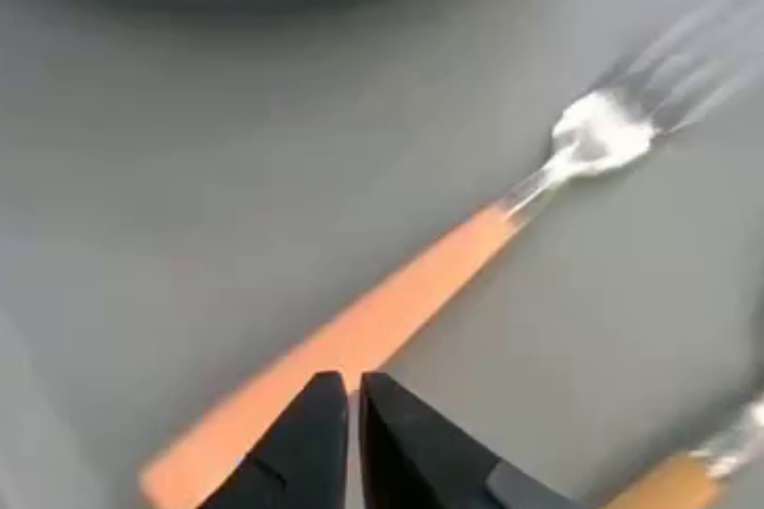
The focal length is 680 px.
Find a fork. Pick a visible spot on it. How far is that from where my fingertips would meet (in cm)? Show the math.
Where the fingertips would meet: pixel (365, 415), depth: about 10.9 cm
Fork: pixel (687, 70), depth: about 19.1 cm
Forward = object depth - fingertip depth = 19.1 - 10.9 = 8.2 cm
Right of the fingertips: about 9.9 cm
Down from the fingertips: about -8.3 cm
Straight-line distance = sqrt(forward^2 + right^2 + down^2) = sqrt(8.2^2 + 9.9^2 + (-8.3)^2) = 15.3 cm
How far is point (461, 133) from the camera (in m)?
0.187
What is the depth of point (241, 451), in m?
0.162
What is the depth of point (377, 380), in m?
0.101
